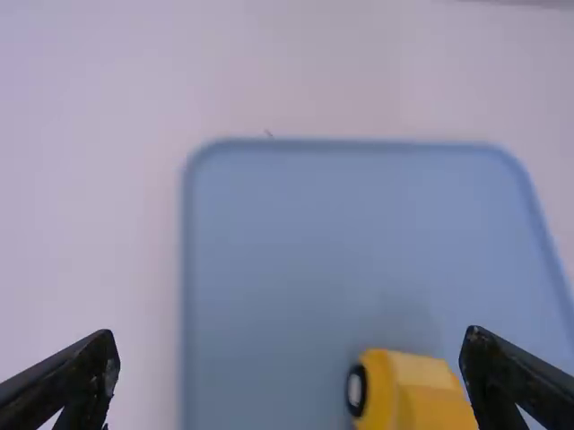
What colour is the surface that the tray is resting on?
The surface is a pale pinkish white.
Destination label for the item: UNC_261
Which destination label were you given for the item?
The destination label is UNC_261.
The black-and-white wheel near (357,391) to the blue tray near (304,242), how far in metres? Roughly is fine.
0.10 meters.
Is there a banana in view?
No, there is no banana in view.
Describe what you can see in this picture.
A yellow object with a black-and-white round part is between two dark gripper fingers, above a blue tray on a pale surface.
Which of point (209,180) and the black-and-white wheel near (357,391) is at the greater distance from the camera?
Point (209,180).
